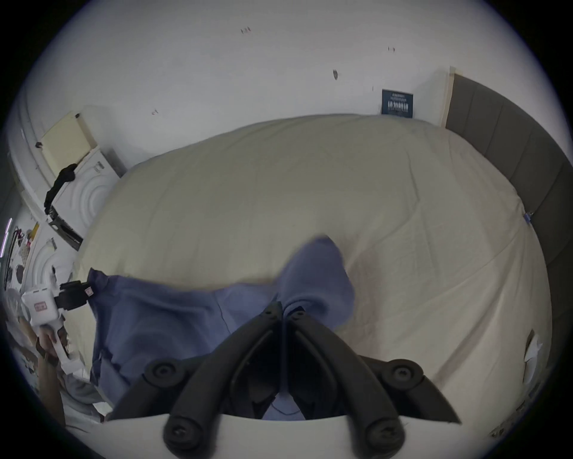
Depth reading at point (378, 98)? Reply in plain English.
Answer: From the lens, point (378, 98) is about 0.564 m away.
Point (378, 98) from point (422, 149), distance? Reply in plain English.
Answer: Point (378, 98) and point (422, 149) sit about 0.429 m from each other.
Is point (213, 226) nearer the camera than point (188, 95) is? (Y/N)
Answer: Y.
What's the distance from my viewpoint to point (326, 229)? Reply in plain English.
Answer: The range from the camera to point (326, 229) is 0.276 m.
